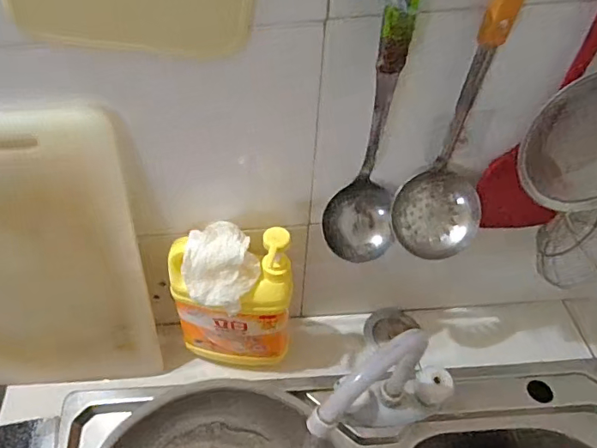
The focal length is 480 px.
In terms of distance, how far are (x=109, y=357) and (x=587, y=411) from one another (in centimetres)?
63.0

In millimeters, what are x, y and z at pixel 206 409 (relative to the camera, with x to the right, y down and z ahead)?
(-113, 226, 568)

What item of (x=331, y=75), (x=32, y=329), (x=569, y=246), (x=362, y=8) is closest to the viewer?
(x=362, y=8)

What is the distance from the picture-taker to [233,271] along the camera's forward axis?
0.530 m

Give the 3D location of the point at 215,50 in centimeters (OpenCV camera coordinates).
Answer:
(-7.5, -15.3, 42.7)

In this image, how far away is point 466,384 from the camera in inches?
26.78

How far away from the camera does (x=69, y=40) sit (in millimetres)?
391

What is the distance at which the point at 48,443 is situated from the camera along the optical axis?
22.97 inches

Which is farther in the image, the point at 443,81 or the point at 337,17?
the point at 443,81

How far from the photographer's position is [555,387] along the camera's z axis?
2.269ft

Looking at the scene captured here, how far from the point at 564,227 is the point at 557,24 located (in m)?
0.273

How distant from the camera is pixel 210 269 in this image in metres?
0.531

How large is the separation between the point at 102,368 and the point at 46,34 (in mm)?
449

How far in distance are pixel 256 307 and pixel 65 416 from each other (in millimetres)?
312

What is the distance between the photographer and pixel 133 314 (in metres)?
0.584

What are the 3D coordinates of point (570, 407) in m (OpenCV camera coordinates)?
(0.349, 0.240, 0.677)

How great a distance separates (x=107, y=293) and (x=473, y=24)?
0.465m

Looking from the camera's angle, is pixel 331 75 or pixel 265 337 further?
pixel 265 337

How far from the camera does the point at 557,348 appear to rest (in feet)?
2.399

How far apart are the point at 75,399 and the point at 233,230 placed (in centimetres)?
34.2

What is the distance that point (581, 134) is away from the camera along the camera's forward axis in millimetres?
509

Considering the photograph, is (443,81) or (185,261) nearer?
(443,81)

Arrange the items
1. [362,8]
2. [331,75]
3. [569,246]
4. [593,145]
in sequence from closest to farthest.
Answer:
[362,8] < [331,75] < [593,145] < [569,246]
